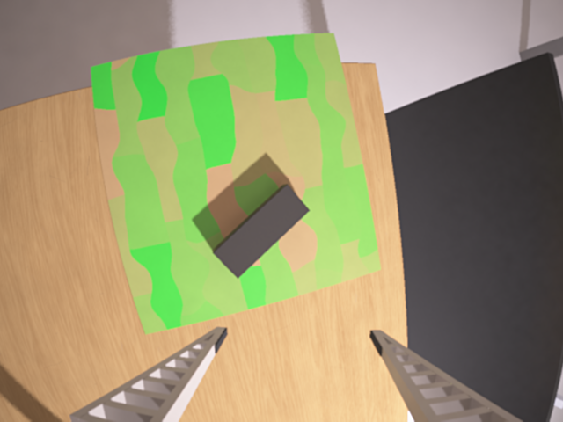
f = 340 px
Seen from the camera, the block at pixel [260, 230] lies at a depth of 41.2 centimeters.
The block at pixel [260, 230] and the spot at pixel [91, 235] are 22.0 centimeters apart.
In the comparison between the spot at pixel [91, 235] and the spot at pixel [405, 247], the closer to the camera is the spot at pixel [91, 235].
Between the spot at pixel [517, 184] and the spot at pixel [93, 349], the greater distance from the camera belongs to the spot at pixel [517, 184].
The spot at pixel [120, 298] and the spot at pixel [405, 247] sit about 84.2 centimeters from each other.
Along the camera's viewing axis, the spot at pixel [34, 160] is 36.1 centimeters out.
